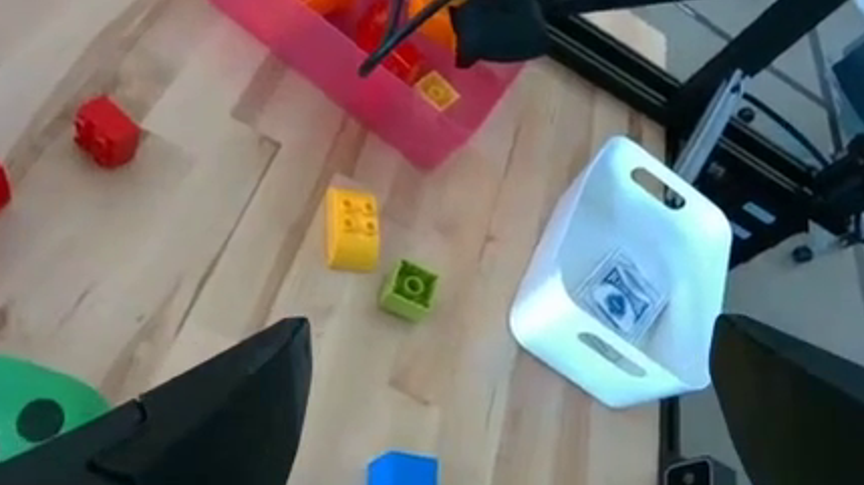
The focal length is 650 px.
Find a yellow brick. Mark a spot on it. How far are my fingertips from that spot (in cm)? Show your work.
Where the fingertips would meet: at (519, 341), depth ≈ 11.0 cm
Yellow brick: at (353, 222), depth ≈ 45.5 cm
Forward = object depth − fingertip depth = 45.5 − 11.0 = 34.5 cm
Right of the fingertips ≈ -8.3 cm
Down from the fingertips ≈ -2.3 cm
Distance = √(forward² + right² + down²) = √(34.5² + (-8.3)² + (-2.3)²) = 35.6 cm
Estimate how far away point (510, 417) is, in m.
0.463
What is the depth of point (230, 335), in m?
0.397
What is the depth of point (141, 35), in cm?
47.2
